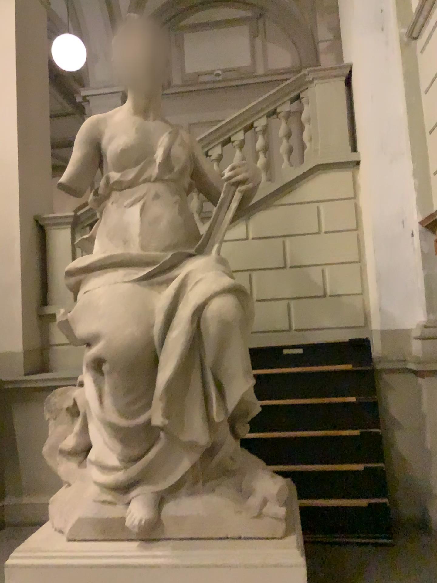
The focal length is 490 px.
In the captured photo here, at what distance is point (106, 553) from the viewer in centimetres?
256

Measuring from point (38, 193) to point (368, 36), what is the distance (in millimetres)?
3505

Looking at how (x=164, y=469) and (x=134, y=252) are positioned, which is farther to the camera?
(x=134, y=252)

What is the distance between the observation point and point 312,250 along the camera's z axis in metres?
4.55

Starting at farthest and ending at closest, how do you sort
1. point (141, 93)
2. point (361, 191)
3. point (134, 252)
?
point (361, 191)
point (141, 93)
point (134, 252)

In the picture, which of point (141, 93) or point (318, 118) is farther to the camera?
point (318, 118)

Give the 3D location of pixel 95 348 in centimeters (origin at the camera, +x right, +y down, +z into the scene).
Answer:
(-66, 34, 265)

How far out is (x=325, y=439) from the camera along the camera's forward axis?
3.87 meters

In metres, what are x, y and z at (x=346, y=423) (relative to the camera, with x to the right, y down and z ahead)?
(1.02, 1.10, 3.87)

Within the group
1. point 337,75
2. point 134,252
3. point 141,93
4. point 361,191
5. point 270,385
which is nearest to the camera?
point 134,252

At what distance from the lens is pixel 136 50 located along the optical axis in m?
3.11

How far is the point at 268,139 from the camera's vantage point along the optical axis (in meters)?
4.82

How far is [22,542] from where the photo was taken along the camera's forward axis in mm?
2730

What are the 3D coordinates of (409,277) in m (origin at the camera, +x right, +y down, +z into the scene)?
(1.61, -0.06, 4.07)

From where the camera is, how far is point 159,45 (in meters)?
3.12

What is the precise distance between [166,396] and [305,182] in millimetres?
2919

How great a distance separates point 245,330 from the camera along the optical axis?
300cm

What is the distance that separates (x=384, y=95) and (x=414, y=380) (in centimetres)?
244

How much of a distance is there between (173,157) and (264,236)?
165 cm

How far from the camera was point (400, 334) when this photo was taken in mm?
4090

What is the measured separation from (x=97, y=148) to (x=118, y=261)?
2.57 ft

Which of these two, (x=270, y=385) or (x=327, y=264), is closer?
(x=270, y=385)

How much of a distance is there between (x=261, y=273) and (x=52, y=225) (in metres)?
2.15
